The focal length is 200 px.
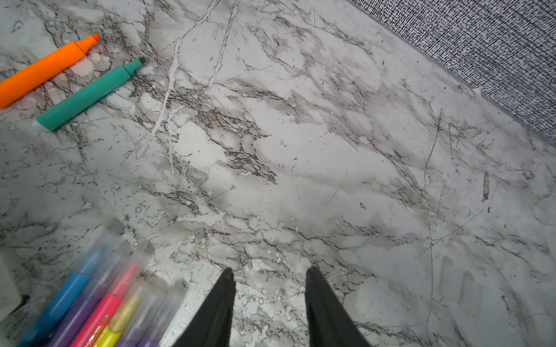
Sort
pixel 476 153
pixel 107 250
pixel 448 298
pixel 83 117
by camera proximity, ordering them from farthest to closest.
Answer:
1. pixel 476 153
2. pixel 448 298
3. pixel 83 117
4. pixel 107 250

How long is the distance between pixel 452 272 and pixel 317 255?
17.7 centimetres

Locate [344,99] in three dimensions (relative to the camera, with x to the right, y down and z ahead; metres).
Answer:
(0.093, -0.098, 0.281)

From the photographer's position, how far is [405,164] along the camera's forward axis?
0.909 ft

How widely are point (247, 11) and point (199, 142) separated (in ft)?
0.663

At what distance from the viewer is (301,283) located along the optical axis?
21.4 centimetres

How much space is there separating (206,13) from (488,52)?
447mm

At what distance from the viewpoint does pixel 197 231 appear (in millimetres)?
203

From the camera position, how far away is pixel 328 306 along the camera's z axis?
2.75 inches

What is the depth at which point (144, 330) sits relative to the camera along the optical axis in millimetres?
173

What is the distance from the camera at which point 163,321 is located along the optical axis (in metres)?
0.179

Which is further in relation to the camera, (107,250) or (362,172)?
(362,172)

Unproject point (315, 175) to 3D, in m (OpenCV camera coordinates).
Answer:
(0.045, 0.002, 0.245)

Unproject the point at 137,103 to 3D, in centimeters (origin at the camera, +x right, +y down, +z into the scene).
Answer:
(-16.1, -7.4, 21.9)

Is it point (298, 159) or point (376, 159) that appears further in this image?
point (376, 159)

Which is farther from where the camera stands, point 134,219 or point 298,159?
point 298,159

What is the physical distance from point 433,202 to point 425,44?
27.1cm

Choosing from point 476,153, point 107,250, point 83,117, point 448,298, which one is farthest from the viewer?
point 476,153

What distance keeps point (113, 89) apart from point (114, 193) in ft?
0.363

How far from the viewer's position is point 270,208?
0.224 m

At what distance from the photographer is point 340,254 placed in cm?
23.0

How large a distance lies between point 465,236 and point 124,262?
1.319 feet

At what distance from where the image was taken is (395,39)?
1.091 feet
